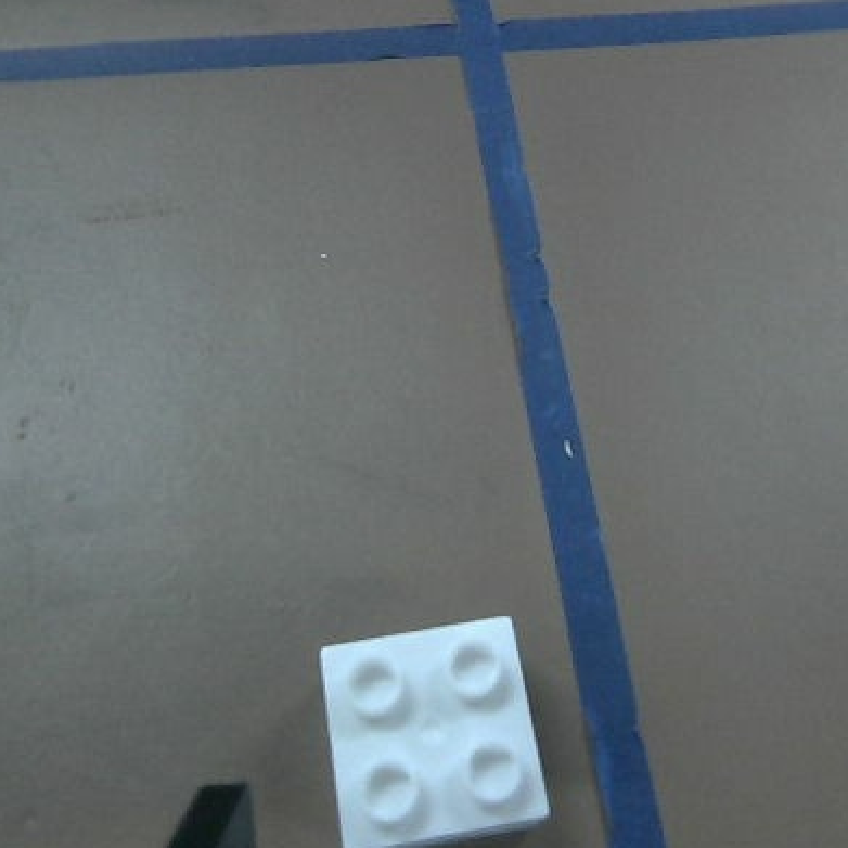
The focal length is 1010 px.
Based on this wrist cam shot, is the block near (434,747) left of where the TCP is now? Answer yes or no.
Yes

